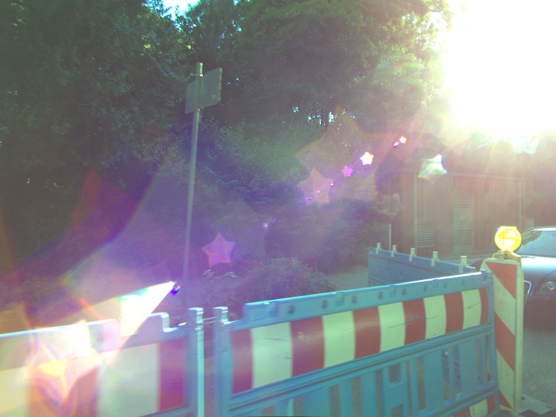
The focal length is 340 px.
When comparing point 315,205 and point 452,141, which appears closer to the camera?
point 315,205

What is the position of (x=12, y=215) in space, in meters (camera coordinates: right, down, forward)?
(-6.06, 0.16, 7.96)

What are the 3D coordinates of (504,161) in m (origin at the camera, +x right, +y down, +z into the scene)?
(12.07, -2.40, 17.95)

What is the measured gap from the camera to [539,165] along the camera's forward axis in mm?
17670

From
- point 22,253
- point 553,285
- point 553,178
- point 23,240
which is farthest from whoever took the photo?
point 553,178

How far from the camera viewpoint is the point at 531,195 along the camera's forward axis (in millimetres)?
17380

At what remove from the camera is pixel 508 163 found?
1790cm

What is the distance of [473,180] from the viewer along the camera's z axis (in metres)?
13.1

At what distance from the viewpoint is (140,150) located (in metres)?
6.60

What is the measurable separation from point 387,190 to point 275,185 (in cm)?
487

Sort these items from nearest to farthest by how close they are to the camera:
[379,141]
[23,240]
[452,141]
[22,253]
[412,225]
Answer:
[22,253], [23,240], [412,225], [379,141], [452,141]

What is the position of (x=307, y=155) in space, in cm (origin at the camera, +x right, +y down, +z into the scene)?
(79, -136, 924)

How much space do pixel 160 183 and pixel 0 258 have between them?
10.6 ft

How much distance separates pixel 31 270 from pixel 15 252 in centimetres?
60

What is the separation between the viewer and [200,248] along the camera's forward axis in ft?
24.8

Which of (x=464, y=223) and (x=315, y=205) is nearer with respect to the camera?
(x=315, y=205)

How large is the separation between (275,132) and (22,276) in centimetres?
765

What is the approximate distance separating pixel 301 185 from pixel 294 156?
1037 millimetres

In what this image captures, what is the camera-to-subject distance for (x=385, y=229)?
10530 mm

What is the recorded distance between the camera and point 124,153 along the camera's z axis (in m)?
6.46

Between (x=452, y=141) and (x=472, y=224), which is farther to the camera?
(x=452, y=141)

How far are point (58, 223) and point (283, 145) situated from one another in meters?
5.63

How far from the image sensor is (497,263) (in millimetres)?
2602
